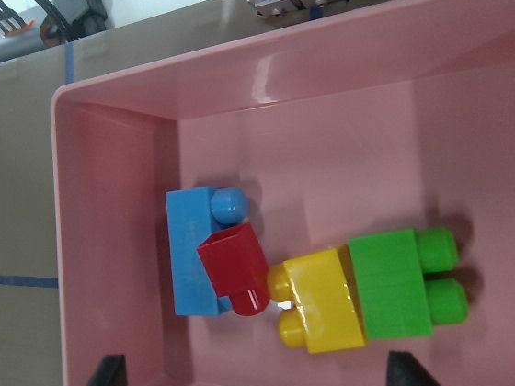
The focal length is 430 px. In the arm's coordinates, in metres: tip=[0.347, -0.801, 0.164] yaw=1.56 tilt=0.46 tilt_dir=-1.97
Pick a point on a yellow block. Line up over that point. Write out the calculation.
Yellow block: pixel (324, 323)
Going straight down, the gripper lands at: (323, 307)
Offset right in the picture ≈ -0.001 m
Offset up in the picture ≈ -0.010 m
Picture right, in the arm's axes = (cos(yaw), sin(yaw)) = (cos(1.56), sin(1.56)) = (0.011, 1.000)
Picture up, in the arm's axes = (-sin(yaw), cos(yaw)) = (-1.000, 0.011)
Move = offset right × picture right + offset up × picture up = -0.001 × (0.011, 1.000) + (-0.010) × (-1.000, 0.011) = (0.010, -0.001) m
Goal = tip + move = (0.347, -0.801) + (0.010, -0.001) = (0.357, -0.802) m
Length of the move = √(0.010² + (-0.001)²) = 0.010 m
Lined up before moving (within 0.02 m)? 0.010 < 0.02, so yes
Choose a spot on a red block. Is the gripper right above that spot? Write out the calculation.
Red block: pixel (232, 255)
Going straight down, the gripper lands at: (323, 307)
Offset right in the picture ≈ -0.056 m
Offset up in the picture ≈ 0.033 m
Picture right, in the arm's axes = (cos(yaw), sin(yaw)) = (cos(1.56), sin(1.56)) = (0.011, 1.000)
Picture up, in the arm's axes = (-sin(yaw), cos(yaw)) = (-1.000, 0.011)
Move = offset right × picture right + offset up × picture up = -0.056 × (0.011, 1.000) + 0.033 × (-1.000, 0.011) = (-0.034, -0.056) m
Goal = tip + move = (0.347, -0.801) + (-0.034, -0.056) = (0.313, -0.857) m
Length of the move = √((-0.034)² + (-0.056)²) = 0.066 m
Lined up (within 0.02 m)? 0.066 ≥ 0.02, so no
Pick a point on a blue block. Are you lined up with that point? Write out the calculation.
Blue block: pixel (197, 210)
Going straight down, the gripper lands at: (323, 307)
Offset right in the picture ≈ -0.091 m
Offset up in the picture ≈ 0.065 m
Picture right, in the arm's axes = (cos(yaw), sin(yaw)) = (cos(1.56), sin(1.56)) = (0.011, 1.000)
Picture up, in the arm's axes = (-sin(yaw), cos(yaw)) = (-1.000, 0.011)
Move = offset right × picture right + offset up × picture up = -0.091 × (0.011, 1.000) + 0.065 × (-1.000, 0.011) = (-0.066, -0.090) m
Goal = tip + move = (0.347, -0.801) + (-0.066, -0.090) = (0.281, -0.891) m
Length of the move = √((-0.066)² + (-0.090)²) = 0.112 m
Lined up (within 0.02 m)? 0.112 ≥ 0.02, so no
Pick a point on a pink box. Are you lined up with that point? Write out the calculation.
Pink box: pixel (360, 121)
Going straight down, the gripper lands at: (323, 307)
Offset right in the picture ≈ 0.024 m
Offset up in the picture ≈ 0.123 m
Picture right, in the arm's axes = (cos(yaw), sin(yaw)) = (cos(1.56), sin(1.56)) = (0.011, 1.000)
Picture up, in the arm's axes = (-sin(yaw), cos(yaw)) = (-1.000, 0.011)
Move = offset right × picture right + offset up × picture up = 0.024 × (0.011, 1.000) + 0.123 × (-1.000, 0.011) = (-0.123, 0.025) m
Goal = tip + move = (0.347, -0.801) + (-0.123, 0.025) = (0.224, -0.776) m
Length of the move = √((-0.123)² + 0.025²) = 0.126 m
Lined up (within 0.02 m)? 0.126 ≥ 0.02, so no
